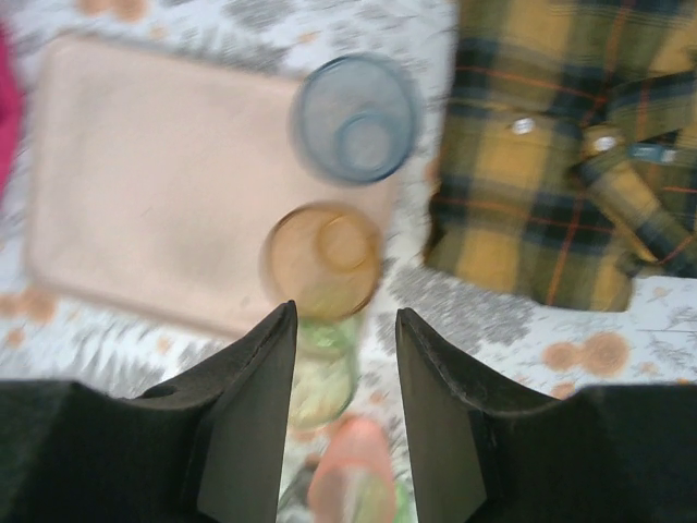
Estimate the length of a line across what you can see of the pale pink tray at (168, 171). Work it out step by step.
Physical size ≈ 26.8 cm
Opposite edges: (179, 322), (231, 70)
Size in pixels = √((231 − 179)² + (322 − 70)²) = 257 px
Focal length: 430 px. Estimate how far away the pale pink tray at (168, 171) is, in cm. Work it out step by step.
Depth = focal length × physical size ÷ size in pixels = 430 × 26.8 ÷ 257 = 44.8 cm
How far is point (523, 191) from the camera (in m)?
0.376
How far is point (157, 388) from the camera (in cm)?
7.7
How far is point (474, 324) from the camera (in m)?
0.433
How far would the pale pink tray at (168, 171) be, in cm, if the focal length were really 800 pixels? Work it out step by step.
Depth = focal length × physical size ÷ size in pixels = 800 × 26.8 ÷ 257 = 83.4 cm
